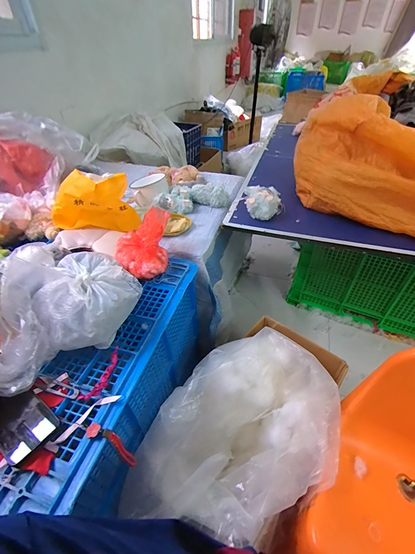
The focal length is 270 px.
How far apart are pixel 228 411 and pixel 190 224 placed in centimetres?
57.6

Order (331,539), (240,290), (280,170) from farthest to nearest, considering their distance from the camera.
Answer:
(240,290) > (280,170) > (331,539)

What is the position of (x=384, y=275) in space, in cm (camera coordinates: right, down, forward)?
(70.1, -0.5, 105.0)

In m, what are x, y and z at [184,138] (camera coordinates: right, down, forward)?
(-0.142, -0.846, 1.620)

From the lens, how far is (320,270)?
1.180 meters

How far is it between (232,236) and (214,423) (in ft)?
2.381

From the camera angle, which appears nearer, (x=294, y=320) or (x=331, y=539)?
(x=331, y=539)

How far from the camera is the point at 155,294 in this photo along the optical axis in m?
0.683

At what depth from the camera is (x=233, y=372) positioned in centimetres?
64.2

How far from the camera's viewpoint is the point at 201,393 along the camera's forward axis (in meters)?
0.559

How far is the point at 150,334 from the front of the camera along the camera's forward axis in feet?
1.909

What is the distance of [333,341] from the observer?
124.0 cm

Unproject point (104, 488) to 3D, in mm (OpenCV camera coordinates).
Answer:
(-196, 403, 506)

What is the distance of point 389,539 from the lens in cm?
49.0

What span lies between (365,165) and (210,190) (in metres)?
0.498

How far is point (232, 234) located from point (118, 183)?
520 millimetres

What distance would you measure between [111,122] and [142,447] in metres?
1.718

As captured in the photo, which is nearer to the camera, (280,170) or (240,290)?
(280,170)

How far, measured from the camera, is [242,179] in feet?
4.011

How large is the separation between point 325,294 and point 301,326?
0.618 ft

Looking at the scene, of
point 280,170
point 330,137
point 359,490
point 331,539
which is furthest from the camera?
point 280,170

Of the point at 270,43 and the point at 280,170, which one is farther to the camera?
the point at 270,43

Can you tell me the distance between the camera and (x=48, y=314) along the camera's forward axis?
19.55 inches
